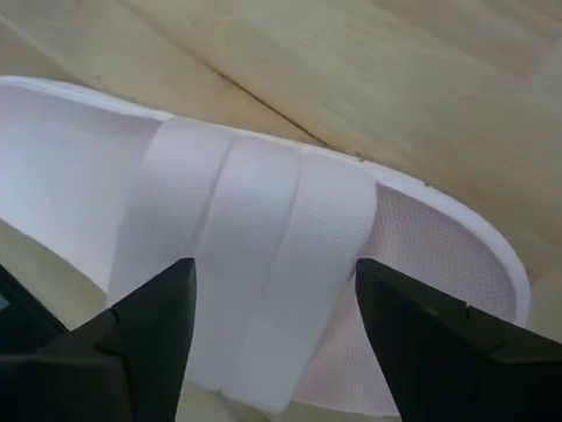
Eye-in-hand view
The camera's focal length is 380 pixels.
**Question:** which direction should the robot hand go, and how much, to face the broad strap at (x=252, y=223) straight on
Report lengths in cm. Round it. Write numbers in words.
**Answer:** Left: one centimetre and up: one centimetre

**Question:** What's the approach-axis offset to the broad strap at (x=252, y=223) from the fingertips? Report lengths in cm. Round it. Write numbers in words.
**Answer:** Two centimetres

